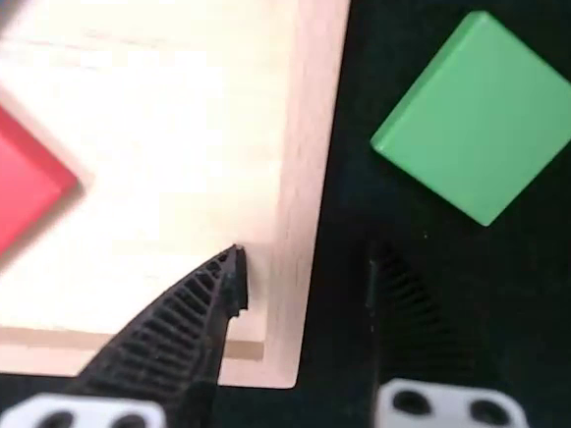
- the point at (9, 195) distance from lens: 10.9 cm
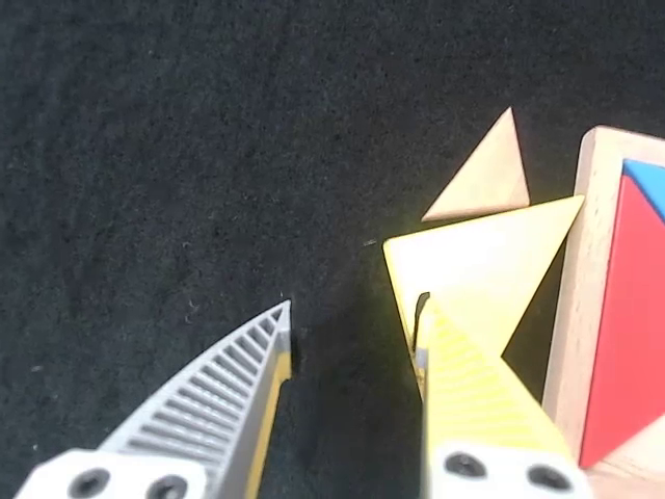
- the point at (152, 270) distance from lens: 15.1 cm
